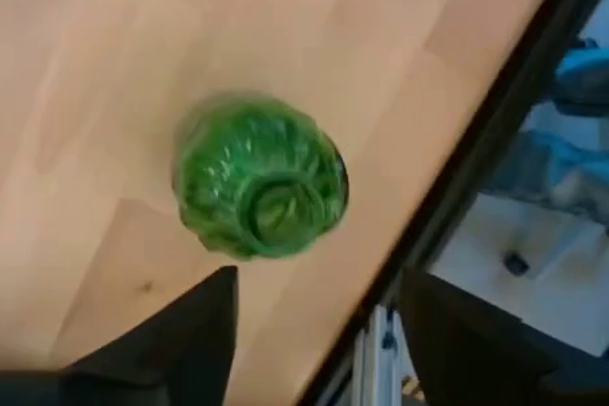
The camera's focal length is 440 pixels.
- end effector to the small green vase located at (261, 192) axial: 4.3 centimeters.
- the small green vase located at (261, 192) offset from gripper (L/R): 1.5 centimeters left.
